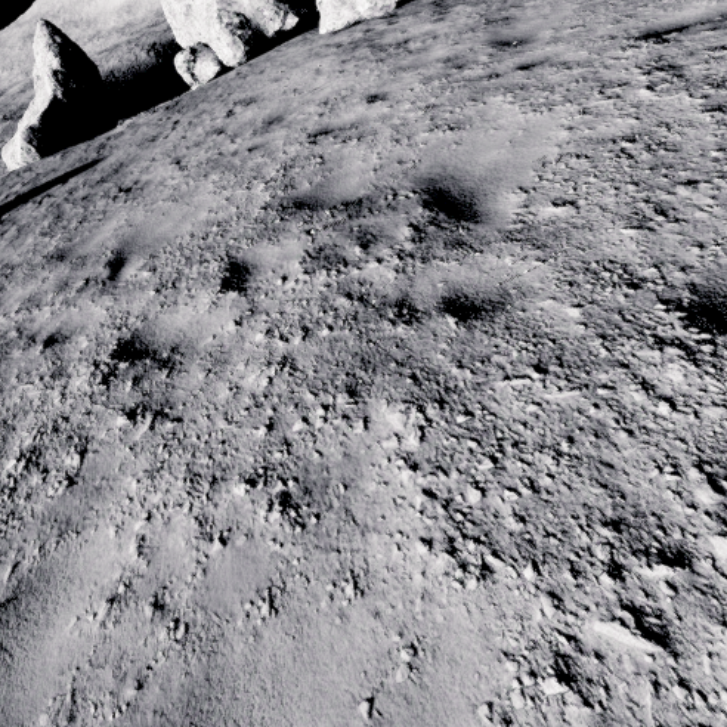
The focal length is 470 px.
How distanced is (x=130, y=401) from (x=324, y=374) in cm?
153

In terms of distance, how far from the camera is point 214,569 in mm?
2246

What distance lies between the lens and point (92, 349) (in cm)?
432

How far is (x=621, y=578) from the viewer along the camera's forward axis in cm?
155

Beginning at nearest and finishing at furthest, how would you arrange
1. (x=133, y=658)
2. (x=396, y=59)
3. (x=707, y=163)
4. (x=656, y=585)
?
(x=656, y=585) < (x=133, y=658) < (x=707, y=163) < (x=396, y=59)

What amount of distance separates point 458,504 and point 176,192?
669 centimetres

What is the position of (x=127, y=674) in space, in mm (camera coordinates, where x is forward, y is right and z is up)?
(2084, -947, -1259)

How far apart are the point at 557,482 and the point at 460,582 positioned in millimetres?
540

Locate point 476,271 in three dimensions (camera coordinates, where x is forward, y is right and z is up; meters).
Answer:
(2.97, 0.74, 0.60)

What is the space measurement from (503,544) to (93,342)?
158 inches

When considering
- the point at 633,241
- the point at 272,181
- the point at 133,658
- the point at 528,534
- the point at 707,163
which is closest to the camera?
the point at 528,534

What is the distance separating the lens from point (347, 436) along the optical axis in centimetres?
245

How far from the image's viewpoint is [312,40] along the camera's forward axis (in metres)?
15.6

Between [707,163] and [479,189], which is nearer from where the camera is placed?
[707,163]

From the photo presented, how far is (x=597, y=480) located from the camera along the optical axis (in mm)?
1787

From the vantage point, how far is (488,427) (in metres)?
2.14

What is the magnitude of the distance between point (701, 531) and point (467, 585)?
82cm

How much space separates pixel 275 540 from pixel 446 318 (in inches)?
58.7

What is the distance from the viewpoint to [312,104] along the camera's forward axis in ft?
26.0

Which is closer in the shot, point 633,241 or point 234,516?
point 234,516

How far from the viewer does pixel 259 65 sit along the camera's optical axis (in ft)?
49.7

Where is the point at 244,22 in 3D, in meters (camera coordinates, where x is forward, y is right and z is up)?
(19.92, -5.00, 14.56)

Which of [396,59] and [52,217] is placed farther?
[52,217]
